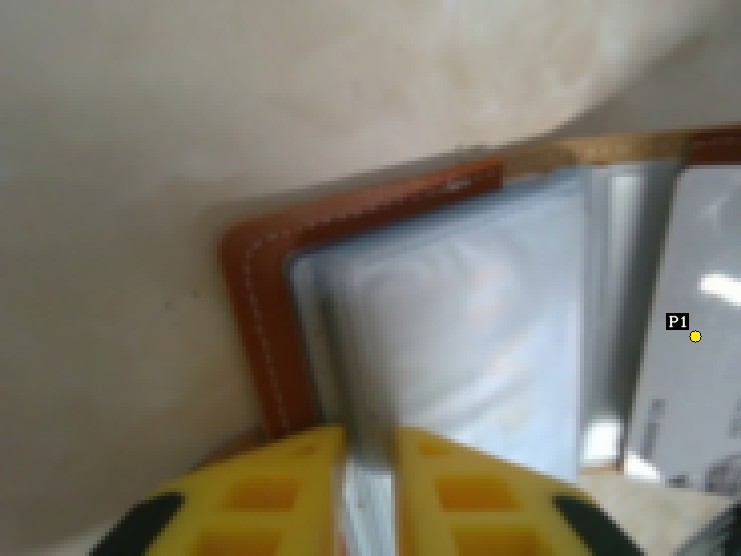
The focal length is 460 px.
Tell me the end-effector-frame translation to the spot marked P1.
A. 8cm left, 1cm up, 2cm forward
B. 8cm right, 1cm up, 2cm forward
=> B. 8cm right, 1cm up, 2cm forward
